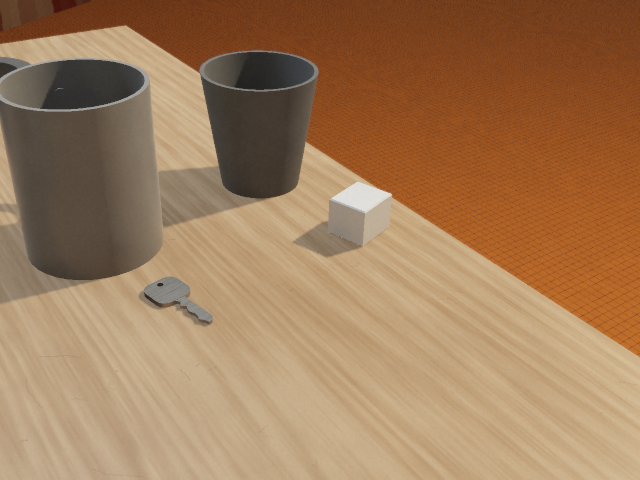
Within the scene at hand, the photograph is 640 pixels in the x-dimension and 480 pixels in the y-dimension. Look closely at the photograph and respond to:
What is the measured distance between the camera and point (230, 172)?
0.571 m

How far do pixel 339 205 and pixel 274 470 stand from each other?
8.43 inches

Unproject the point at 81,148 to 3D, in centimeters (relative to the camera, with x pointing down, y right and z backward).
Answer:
(-5.2, -13.7, -43.4)

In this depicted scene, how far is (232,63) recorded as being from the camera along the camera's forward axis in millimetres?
586

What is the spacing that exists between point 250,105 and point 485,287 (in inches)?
7.97

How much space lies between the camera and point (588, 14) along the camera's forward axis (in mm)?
4583

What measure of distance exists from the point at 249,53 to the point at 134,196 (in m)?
0.179

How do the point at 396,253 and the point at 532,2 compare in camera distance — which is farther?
the point at 532,2

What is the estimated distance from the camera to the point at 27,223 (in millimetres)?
472

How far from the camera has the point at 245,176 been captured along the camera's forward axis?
0.566 metres

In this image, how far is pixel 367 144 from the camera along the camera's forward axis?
2.896 meters

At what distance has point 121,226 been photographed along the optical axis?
18.53 inches

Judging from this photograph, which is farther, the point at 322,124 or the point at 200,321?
the point at 322,124

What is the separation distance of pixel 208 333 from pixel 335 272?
100 mm

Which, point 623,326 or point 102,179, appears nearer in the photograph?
point 102,179

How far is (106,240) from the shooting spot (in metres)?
0.470

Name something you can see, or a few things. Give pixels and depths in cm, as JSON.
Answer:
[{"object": "block", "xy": [359, 213], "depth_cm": 51.3}, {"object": "cup", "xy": [259, 118], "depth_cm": 53.3}]

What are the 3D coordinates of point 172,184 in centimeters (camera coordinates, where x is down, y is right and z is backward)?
(-4.3, -11.6, -59.2)
